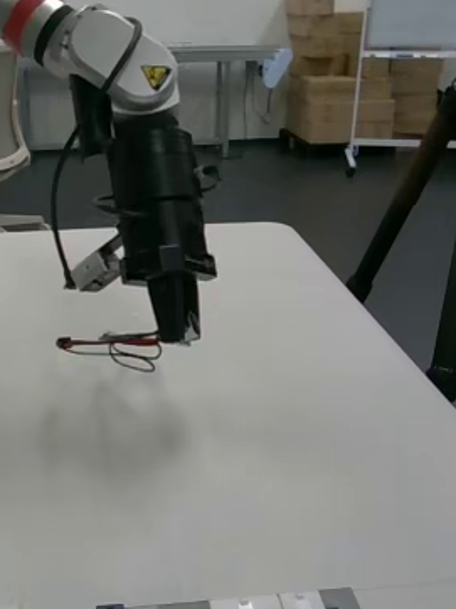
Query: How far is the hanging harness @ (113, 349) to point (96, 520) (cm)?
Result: 30 centimetres
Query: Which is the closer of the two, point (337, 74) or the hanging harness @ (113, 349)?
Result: the hanging harness @ (113, 349)
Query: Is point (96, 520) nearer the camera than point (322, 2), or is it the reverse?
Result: point (96, 520)
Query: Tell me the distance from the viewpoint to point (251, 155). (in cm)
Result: 498 centimetres
